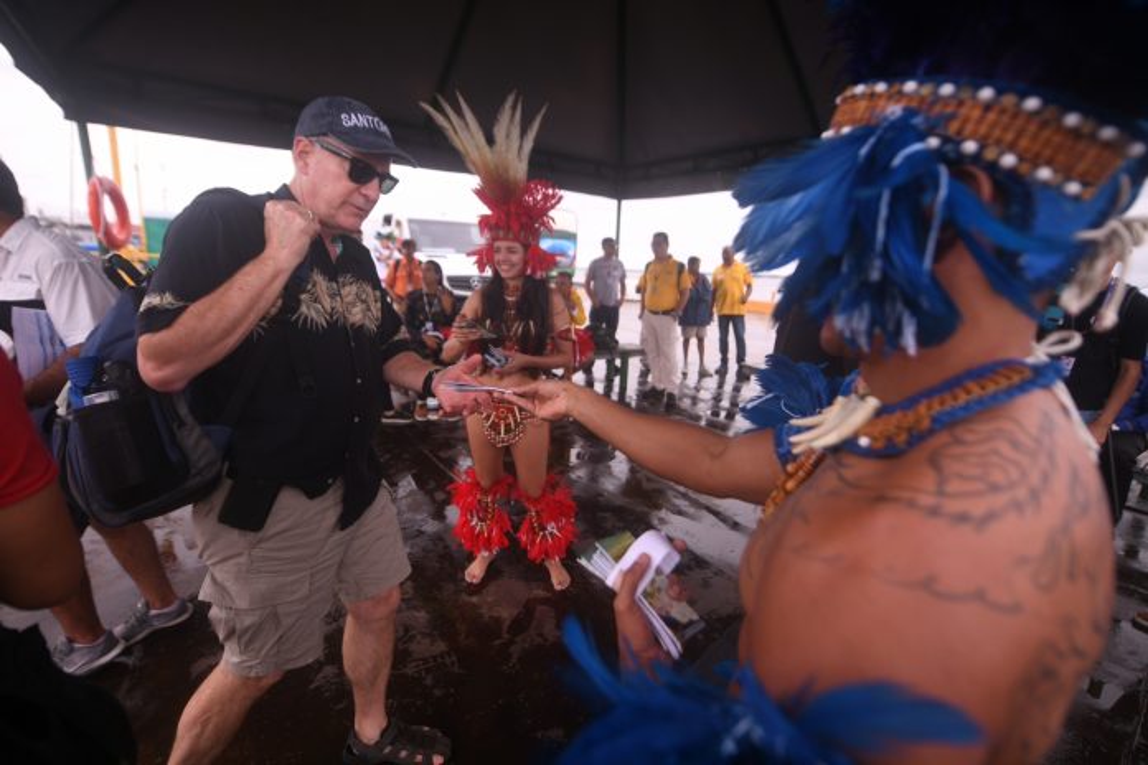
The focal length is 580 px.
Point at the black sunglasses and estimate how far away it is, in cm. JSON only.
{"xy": [360, 168], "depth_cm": 96.3}
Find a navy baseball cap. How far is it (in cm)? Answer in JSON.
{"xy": [348, 126], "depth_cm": 94.6}
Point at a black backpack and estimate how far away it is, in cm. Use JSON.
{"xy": [136, 431], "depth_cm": 85.7}
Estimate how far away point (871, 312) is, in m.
0.476
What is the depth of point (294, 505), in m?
0.912
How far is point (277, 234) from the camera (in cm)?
83.6
